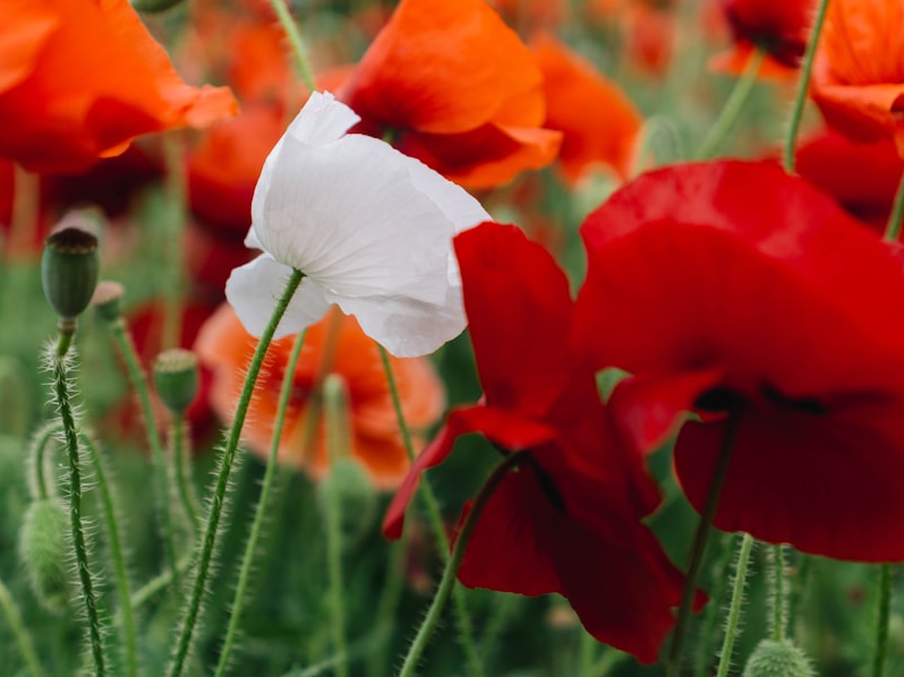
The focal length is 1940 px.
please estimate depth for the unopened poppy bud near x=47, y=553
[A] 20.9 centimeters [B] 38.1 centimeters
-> B
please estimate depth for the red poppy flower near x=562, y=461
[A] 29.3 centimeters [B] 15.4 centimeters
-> A
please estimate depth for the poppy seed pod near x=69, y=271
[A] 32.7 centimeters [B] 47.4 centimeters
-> A
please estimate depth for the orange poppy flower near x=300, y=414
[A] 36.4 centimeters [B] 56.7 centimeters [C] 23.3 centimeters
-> B
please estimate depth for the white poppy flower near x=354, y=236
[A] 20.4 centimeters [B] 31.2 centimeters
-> B
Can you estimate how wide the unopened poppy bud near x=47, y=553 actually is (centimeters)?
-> 0.9 centimeters
